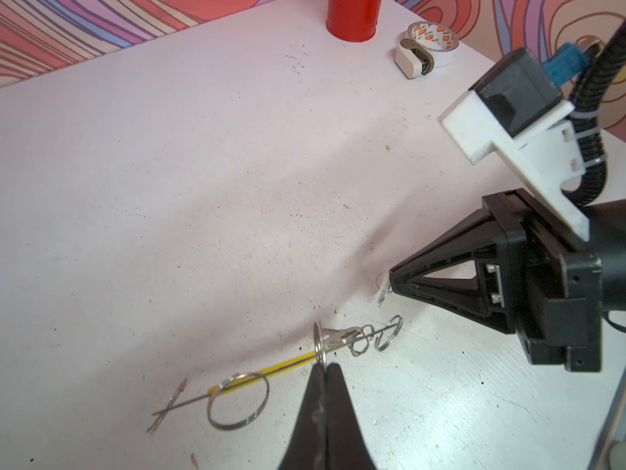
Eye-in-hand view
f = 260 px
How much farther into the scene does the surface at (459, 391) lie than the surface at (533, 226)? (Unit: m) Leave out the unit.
0.079

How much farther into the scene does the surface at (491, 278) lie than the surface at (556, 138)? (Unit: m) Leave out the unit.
0.035

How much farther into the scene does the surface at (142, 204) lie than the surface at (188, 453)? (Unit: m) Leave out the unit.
0.091

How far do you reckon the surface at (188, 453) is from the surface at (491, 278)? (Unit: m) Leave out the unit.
0.242

